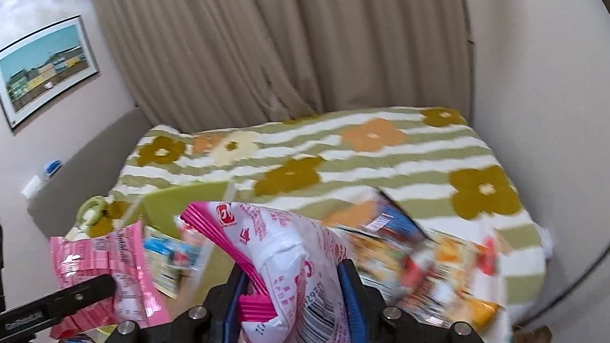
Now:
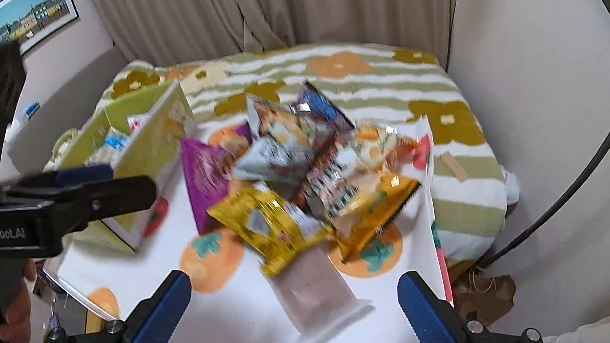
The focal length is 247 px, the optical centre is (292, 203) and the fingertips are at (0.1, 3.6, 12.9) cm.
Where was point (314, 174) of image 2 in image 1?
[409, 306]
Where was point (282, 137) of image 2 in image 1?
[381, 275]
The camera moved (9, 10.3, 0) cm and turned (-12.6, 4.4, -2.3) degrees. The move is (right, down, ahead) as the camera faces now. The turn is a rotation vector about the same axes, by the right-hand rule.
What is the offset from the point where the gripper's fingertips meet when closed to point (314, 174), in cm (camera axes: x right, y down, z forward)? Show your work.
In image 1: (409, 306)
Lens distortion: too large to triangulate
Estimated depth: about 27.7 cm
Right of the camera: about 2.5 cm
Down from the camera: about -3.4 cm
Offset = (right, down, depth) - fingertips = (2.5, -3.4, 27.7) - (0.1, 3.6, 12.9) = (2.4, -7.0, 14.8) cm
Between the fingers? no
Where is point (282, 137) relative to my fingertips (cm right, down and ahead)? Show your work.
In image 1: (381, 275)
Lens distortion: too large to triangulate
Estimated depth: about 27.9 cm
Right of the camera: about -1.2 cm
Down from the camera: about -7.7 cm
Offset = (right, down, depth) - fingertips = (-1.2, -7.7, 27.9) - (0.1, 3.6, 12.9) = (-1.3, -11.3, 15.0) cm
Between the fingers? no
